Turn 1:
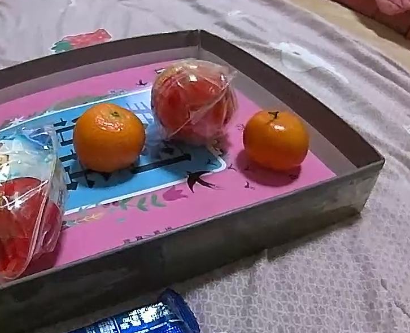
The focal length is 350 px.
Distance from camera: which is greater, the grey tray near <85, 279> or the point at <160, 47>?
the point at <160, 47>
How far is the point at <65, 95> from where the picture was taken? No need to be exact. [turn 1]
10 inches
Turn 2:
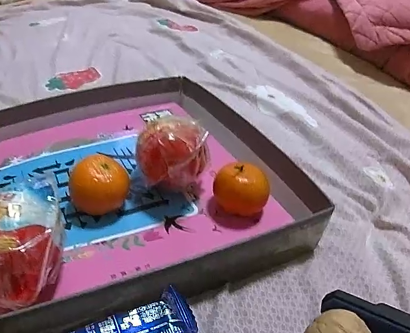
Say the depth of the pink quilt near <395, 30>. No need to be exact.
23 inches
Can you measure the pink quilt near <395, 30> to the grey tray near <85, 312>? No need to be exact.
28 inches
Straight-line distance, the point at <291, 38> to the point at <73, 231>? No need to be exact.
25 inches
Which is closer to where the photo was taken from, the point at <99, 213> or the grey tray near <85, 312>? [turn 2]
the grey tray near <85, 312>
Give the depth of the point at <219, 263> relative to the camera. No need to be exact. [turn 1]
6 inches
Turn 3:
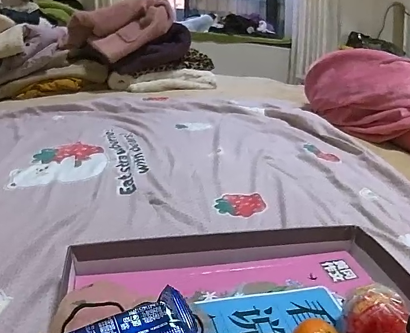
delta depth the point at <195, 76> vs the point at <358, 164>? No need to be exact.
24 inches
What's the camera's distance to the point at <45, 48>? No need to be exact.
44 inches
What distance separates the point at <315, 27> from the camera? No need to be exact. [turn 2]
30 inches
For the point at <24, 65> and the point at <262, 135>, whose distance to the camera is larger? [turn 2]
the point at <24, 65>
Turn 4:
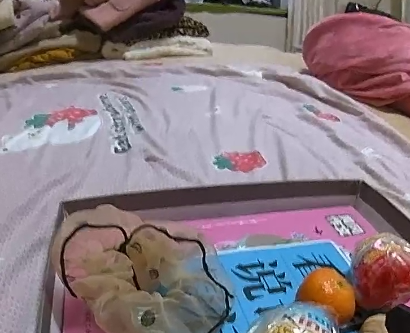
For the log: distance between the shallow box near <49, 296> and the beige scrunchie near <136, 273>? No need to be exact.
2 inches
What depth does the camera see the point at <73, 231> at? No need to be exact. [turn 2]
8 inches
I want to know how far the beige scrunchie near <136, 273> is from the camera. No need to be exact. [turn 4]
7 inches
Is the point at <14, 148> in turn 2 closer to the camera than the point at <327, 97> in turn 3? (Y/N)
Y
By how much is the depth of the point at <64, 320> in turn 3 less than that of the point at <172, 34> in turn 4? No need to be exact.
40 inches
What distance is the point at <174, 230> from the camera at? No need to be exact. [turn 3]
14 inches
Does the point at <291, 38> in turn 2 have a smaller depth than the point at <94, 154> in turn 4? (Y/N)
N
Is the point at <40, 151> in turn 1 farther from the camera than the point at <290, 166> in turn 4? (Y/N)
N
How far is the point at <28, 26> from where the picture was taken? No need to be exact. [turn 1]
16 inches
